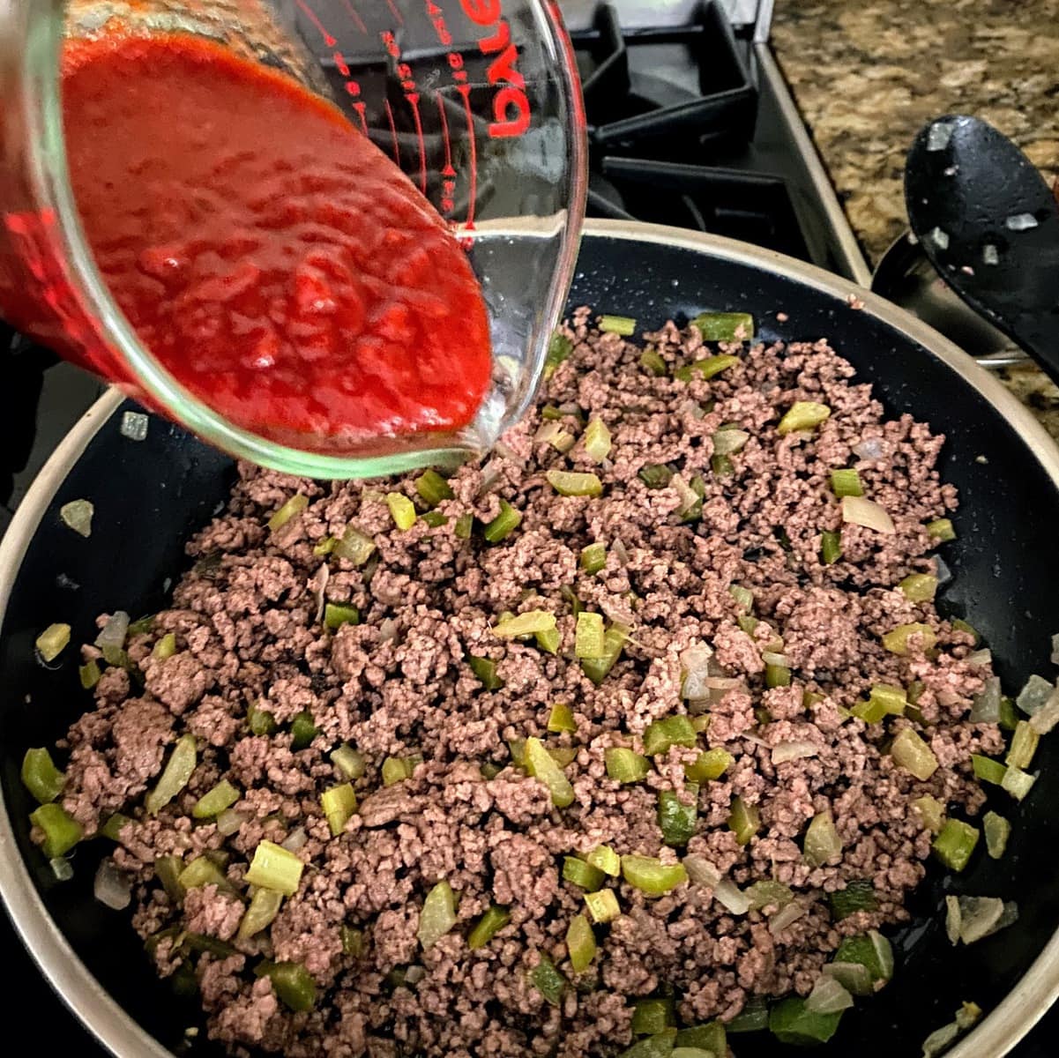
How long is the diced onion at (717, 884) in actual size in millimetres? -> 18
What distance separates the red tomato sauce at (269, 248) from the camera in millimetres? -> 305
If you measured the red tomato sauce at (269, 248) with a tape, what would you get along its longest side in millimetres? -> 111
